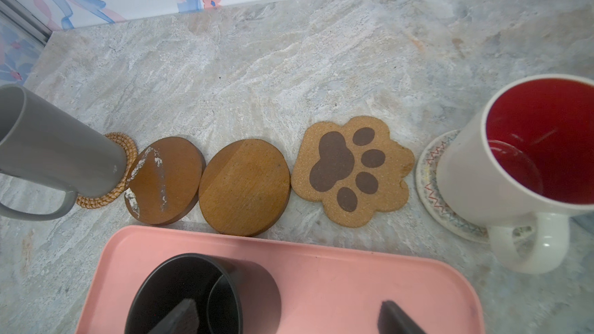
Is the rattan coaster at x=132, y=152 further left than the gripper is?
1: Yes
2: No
1
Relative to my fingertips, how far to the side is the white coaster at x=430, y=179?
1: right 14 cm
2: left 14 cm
1
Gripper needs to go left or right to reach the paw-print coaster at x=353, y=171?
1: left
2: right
2
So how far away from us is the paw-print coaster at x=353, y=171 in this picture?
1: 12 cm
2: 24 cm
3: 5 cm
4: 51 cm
2
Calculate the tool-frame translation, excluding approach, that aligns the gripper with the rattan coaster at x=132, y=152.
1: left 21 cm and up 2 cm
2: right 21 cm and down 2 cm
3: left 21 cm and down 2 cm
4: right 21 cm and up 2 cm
3
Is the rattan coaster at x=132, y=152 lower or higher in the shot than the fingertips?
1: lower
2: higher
2
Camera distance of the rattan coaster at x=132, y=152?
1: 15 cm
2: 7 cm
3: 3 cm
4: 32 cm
4
